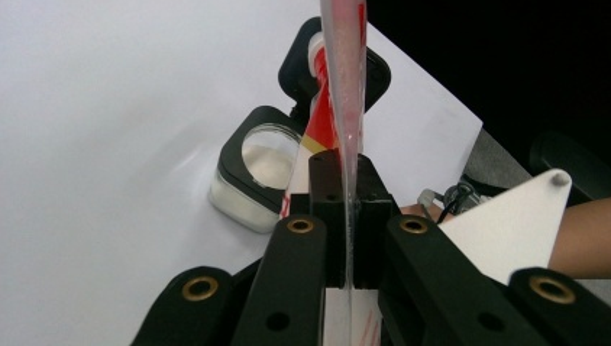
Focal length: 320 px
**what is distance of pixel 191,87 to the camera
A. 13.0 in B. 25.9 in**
A. 13.0 in

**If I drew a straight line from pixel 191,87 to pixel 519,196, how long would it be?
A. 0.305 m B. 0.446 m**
A. 0.305 m

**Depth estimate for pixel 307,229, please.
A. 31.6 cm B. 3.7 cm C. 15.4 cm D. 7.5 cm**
D. 7.5 cm

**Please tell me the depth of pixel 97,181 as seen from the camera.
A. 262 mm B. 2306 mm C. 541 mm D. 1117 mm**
A. 262 mm

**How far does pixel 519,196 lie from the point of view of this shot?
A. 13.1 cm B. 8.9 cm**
A. 13.1 cm

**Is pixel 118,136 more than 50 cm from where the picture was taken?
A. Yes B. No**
B. No

